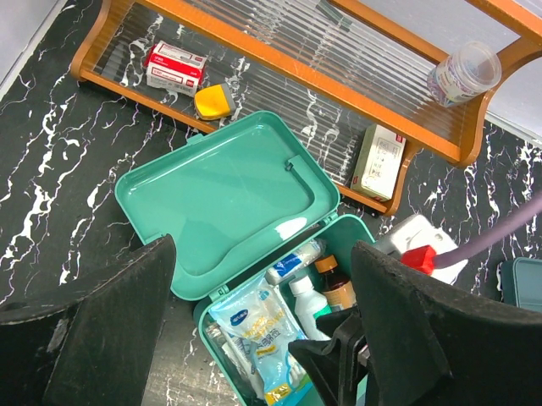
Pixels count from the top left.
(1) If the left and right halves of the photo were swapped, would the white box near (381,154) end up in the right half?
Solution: No
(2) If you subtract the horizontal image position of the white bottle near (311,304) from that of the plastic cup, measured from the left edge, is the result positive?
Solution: Yes
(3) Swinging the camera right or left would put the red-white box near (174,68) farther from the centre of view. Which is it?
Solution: Right
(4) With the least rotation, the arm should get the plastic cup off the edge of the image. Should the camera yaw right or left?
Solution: Left
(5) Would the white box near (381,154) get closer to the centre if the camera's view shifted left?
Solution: No
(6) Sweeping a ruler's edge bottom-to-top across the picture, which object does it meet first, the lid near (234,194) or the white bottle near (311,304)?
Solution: The white bottle
